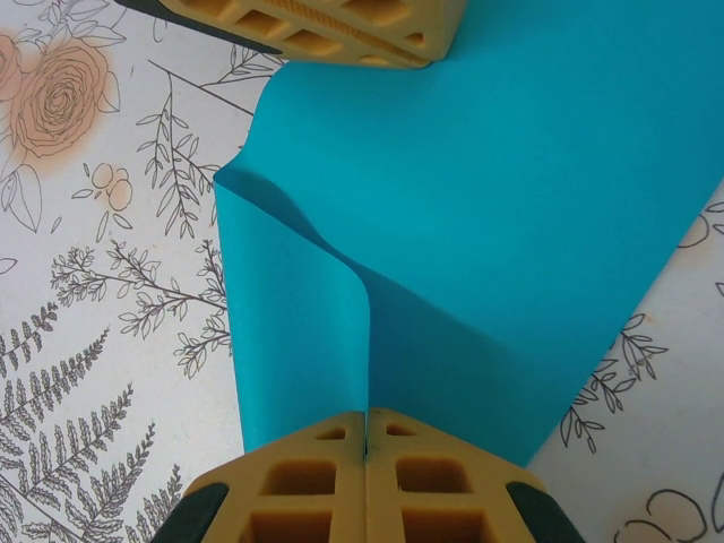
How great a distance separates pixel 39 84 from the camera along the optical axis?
15.2cm

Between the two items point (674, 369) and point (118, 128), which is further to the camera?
point (118, 128)

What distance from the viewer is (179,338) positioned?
0.116 meters

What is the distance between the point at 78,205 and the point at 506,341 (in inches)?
5.12

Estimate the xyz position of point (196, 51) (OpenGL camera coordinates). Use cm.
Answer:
(-5.0, 6.5, -13.1)

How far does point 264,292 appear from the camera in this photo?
10.7cm

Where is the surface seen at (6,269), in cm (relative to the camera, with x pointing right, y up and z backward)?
(-11.4, 0.0, -14.2)

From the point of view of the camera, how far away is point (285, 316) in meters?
0.105

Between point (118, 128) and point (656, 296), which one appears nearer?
point (656, 296)

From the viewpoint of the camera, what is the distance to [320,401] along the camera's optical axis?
0.326 feet

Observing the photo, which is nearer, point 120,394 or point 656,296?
point 656,296

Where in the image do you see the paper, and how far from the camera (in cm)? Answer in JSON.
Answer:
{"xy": [520, 192], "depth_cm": 9.2}

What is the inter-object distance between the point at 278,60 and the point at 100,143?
0.064 metres

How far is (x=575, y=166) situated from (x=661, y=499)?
0.063 meters

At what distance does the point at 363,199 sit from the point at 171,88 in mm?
75

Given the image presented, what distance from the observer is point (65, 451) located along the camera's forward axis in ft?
0.400

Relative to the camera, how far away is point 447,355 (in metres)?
0.093

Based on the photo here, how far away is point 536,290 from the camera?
89 mm
